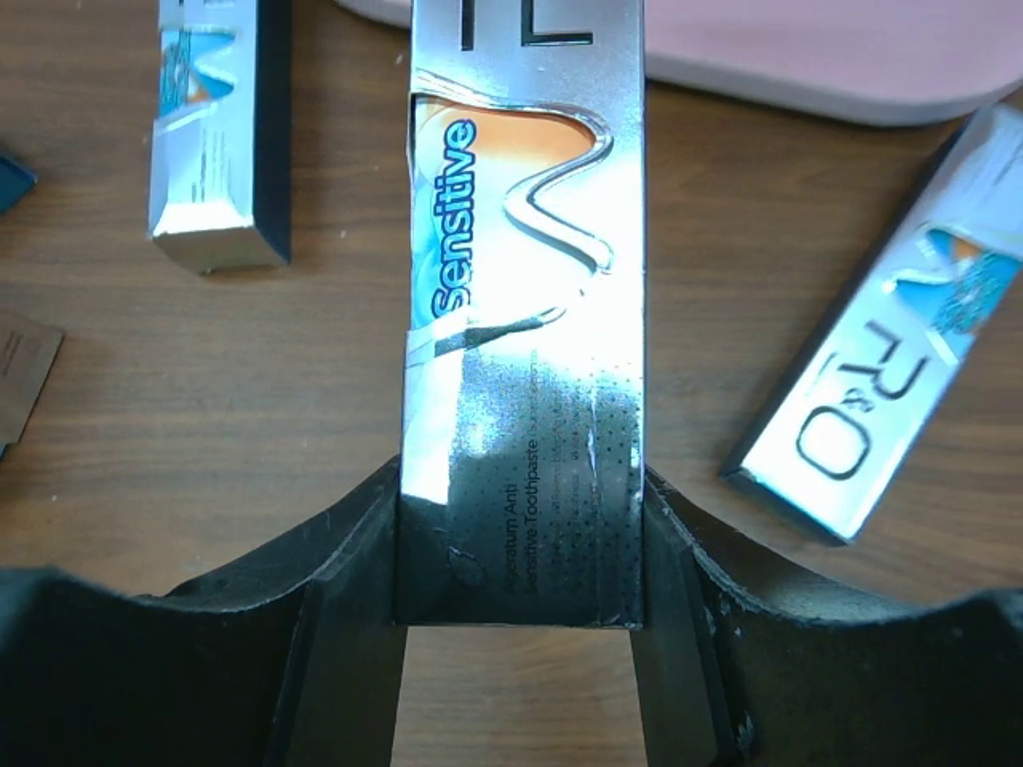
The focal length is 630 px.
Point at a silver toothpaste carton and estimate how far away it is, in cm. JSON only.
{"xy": [520, 528], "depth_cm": 11.3}
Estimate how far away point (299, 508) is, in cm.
27.3
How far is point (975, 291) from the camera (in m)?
0.239
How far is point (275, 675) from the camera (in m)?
0.062
